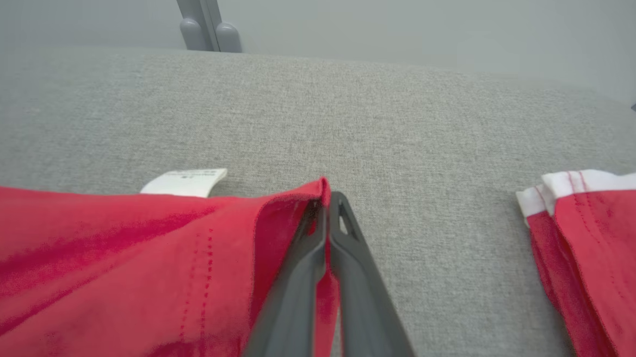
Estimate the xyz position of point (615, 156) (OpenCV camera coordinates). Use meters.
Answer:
(0.223, -0.017, 0.192)

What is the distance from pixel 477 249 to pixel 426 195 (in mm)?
38

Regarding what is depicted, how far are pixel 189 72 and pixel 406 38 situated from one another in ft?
1.349

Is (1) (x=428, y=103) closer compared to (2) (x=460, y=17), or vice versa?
(1) (x=428, y=103)

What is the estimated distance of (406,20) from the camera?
1.506 feet

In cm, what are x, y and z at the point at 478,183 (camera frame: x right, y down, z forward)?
(9.9, 0.3, 16.5)

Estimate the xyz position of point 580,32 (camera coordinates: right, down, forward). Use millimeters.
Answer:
(460, -256, 448)

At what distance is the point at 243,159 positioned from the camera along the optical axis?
162mm

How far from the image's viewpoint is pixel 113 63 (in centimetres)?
22.0

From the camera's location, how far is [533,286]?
132 mm

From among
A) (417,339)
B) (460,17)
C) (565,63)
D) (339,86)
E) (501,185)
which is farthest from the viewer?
(565,63)

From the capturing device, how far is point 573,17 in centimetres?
42.8

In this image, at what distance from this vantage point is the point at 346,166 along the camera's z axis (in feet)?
0.541

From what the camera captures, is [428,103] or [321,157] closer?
[321,157]

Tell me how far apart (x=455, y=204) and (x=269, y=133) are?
0.122 meters

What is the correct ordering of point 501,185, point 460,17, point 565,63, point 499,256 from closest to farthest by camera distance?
point 499,256 → point 501,185 → point 460,17 → point 565,63

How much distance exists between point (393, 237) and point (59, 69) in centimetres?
28.6

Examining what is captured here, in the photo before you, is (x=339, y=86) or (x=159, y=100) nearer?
(x=159, y=100)

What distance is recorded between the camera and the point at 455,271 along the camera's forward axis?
0.436ft

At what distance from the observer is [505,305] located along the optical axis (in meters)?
0.126

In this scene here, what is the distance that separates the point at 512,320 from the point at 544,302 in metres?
0.022

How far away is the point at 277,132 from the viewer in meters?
0.178

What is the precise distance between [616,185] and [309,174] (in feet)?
0.502
